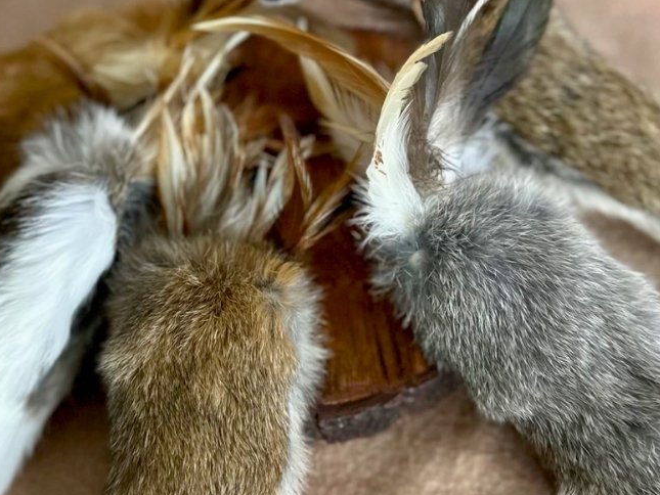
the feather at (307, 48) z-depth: 15.1 inches
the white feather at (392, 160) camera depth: 14.1 inches
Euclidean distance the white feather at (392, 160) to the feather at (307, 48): 1.8 inches
